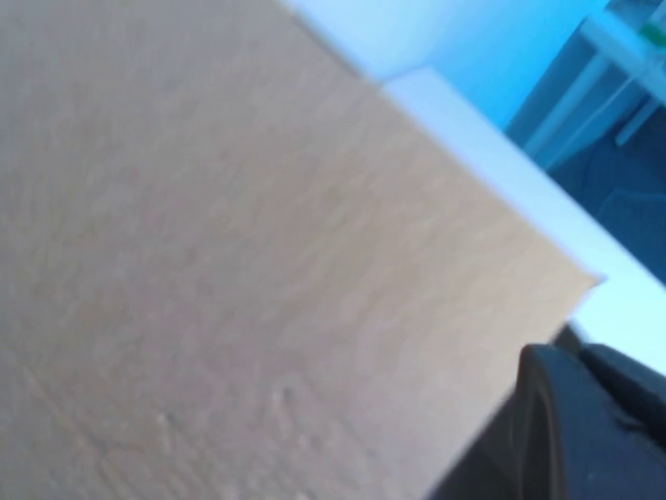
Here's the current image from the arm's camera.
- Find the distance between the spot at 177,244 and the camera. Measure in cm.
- Around 25.1 centimetres.
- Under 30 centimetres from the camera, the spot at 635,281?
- nope
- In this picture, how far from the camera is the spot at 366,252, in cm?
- 28.0 centimetres.
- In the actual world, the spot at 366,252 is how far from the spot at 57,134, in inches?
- Looks like 5.4 inches.
